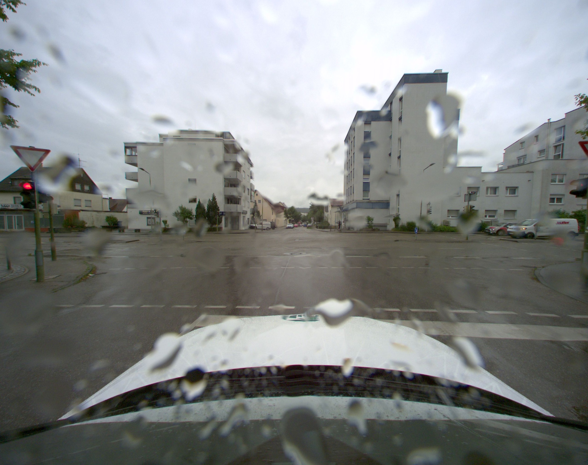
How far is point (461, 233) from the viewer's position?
2666cm

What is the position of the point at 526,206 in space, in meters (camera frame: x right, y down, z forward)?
(32.49, -3.40, 31.25)

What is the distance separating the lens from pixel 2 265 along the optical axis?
10.1 meters

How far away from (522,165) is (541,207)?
22.9ft

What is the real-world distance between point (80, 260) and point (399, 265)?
16442 millimetres

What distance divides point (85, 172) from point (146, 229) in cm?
3279

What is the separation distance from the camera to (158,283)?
264 inches

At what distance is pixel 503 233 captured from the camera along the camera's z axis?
79.0ft

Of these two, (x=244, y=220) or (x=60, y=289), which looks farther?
(x=244, y=220)

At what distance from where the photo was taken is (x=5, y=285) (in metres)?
6.56

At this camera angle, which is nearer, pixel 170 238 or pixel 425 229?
pixel 170 238

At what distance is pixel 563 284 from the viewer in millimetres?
6297

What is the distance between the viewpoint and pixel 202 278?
7.31 meters

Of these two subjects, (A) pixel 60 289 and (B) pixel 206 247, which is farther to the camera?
(B) pixel 206 247

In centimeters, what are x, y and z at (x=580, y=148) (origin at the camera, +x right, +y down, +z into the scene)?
(786, -227, 613)

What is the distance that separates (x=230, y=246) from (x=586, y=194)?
46615 millimetres

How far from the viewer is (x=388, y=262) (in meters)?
10.4

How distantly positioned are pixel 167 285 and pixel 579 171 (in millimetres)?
48612

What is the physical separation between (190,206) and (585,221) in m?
54.2

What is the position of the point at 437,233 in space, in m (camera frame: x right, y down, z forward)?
(16.95, 0.33, 26.68)

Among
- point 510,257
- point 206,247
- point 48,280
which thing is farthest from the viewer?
point 206,247

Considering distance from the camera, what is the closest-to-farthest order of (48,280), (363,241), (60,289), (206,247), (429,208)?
1. (60,289)
2. (48,280)
3. (206,247)
4. (363,241)
5. (429,208)

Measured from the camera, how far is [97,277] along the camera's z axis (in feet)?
26.8
